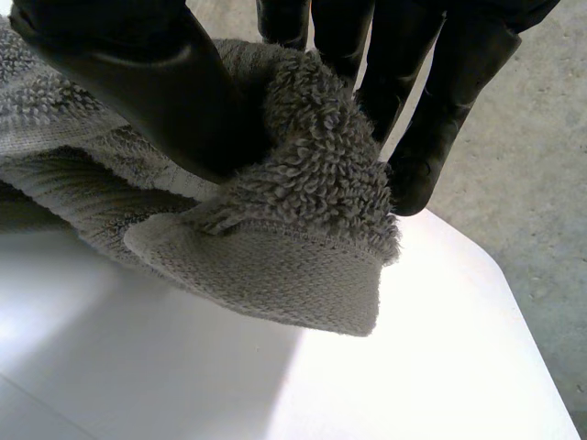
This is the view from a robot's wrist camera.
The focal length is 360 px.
How far is the surface at <81, 400> from me, looking through this camera? Use cm. Format: JSON

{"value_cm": 15.1}

Need the closer of the surface at <192, 339> and the surface at <459, 375> to the camera. Format: JSON

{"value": "surface at <192, 339>"}

Does the gap between the lens and the surface at <433, 378> exceed 50 centimeters? Format: JSON

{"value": false}

Tell me the distance from the camera to the surface at <510, 398>. Use cm. Format: JSON

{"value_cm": 31.6}

Of the two, the surface at <233, 342> and the surface at <512, 269>, which one is farther back? Format: JSON

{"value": "surface at <512, 269>"}

If you stretched a string from the surface at <512, 269> straight to the surface at <233, 342>, how long would it be? Use cm. Format: JSON

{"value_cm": 58.2}

